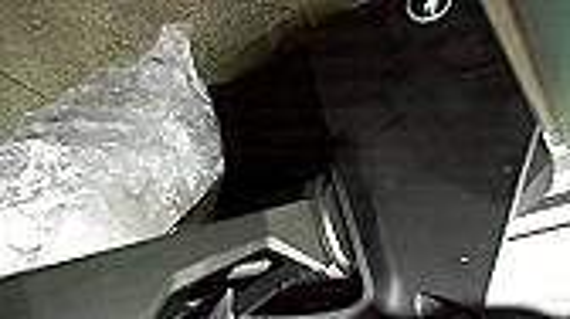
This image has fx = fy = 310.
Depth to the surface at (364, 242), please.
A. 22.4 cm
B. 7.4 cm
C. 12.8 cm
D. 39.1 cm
D
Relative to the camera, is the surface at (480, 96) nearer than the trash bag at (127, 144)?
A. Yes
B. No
B
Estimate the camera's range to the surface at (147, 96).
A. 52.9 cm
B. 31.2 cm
B
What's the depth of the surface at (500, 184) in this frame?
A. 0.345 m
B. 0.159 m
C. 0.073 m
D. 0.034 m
A
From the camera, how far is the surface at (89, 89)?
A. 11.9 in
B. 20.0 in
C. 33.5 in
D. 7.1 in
A
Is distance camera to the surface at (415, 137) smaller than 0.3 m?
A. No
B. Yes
A
